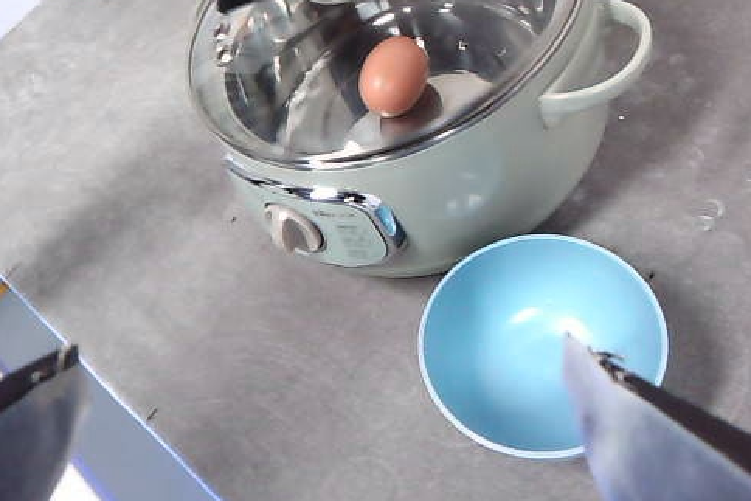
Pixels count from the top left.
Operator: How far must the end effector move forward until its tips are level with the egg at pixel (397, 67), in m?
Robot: 0.341 m
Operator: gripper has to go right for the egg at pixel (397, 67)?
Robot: Yes
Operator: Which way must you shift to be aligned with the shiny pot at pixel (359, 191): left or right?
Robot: Right
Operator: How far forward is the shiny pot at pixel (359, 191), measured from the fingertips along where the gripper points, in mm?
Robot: 236 mm
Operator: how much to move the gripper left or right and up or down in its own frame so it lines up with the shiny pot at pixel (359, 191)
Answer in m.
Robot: Right by 0.015 m and down by 0.043 m
